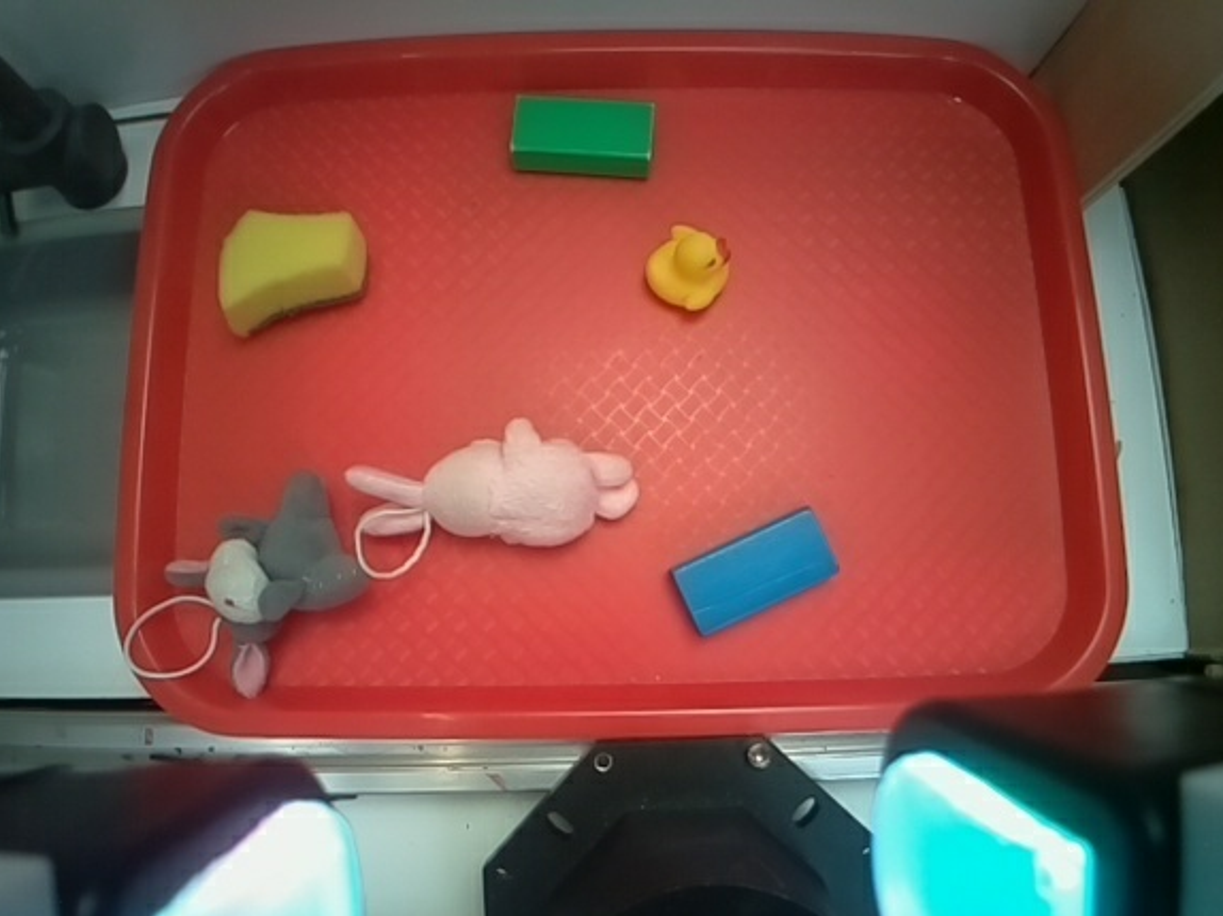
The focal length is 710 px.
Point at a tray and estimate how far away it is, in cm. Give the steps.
Pixel: (1064, 320)
Edges: (128, 387), (1104, 387)
Size in the image = 1104 - 128 = 976 px
True size: about 40.9 cm
Depth = focal length * true size / size in the image = 710 * 40.9 / 976 = 29.8 cm
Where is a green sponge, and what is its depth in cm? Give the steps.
Pixel: (295, 269)
Edges: (218, 273), (367, 273)
Size in the image = 367 - 218 = 149 px
True size: about 5.9 cm
Depth = focal length * true size / size in the image = 710 * 5.9 / 149 = 28.1 cm
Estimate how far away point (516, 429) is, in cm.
26.6
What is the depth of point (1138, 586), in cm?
29.9
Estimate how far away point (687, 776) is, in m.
0.259
